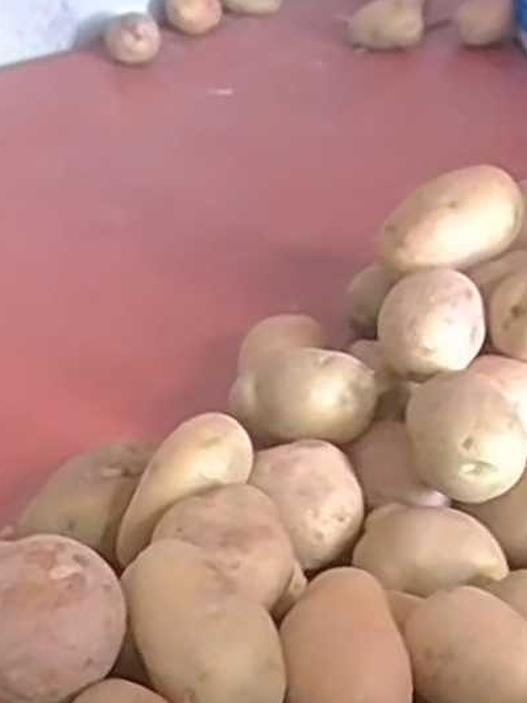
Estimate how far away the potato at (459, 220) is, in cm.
53.4
